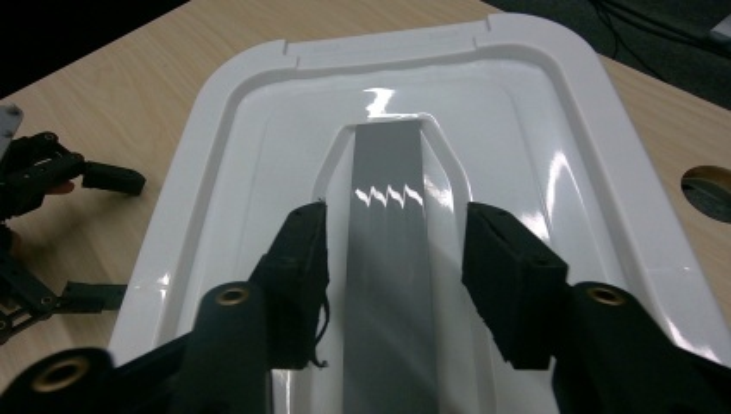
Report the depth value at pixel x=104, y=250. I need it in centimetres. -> 28.8 cm
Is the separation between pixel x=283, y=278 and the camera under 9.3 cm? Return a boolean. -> true
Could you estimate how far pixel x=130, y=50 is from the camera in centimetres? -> 41.9 cm
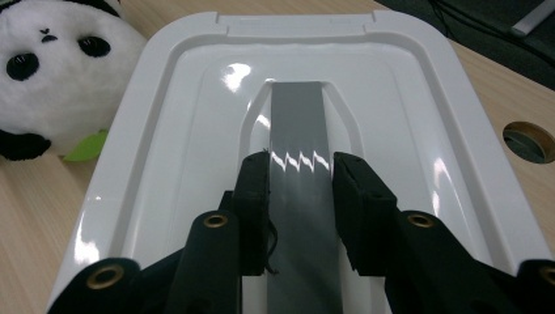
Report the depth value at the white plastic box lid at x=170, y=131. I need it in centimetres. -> 17.8 cm
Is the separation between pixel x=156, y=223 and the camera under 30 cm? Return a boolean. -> true
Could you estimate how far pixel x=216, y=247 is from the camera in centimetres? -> 6.1 cm
